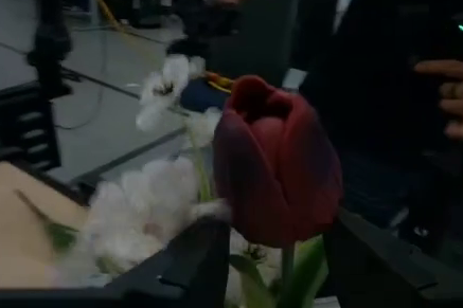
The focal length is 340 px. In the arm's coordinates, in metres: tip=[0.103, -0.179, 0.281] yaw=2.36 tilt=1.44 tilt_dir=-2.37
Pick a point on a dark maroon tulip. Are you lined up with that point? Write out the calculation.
Dark maroon tulip: at (273, 160)
Where the gripper would land if lowered vertically: (281, 223)
Error right in the picture ≈ -0.007 m
Error up in the picture ≈ -0.007 m (as if seen from straight overhead; perspective puts the point's pixel above the landing spot)
Picture right, in the arm's axes = (cos(yaw), sin(yaw)) = (cos(2.36), sin(2.36)) = (-0.710, 0.704)
Picture up, in the arm's axes = (-sin(yaw), cos(yaw)) = (-0.704, -0.710)
Move = error right * picture right + error up * picture up = -0.007 * (-0.710, 0.704) + (-0.007) * (-0.704, -0.710) = (0.010, 0.000) m
Goal = tip + move = (0.103, -0.179) + (0.010, 0.000) = (0.113, -0.179) m
Distance to move = sqrt(0.010^2 + 0.000^2) = 0.010 m
Lined up (within 0.02 m)? 0.010 < 0.02, so yes
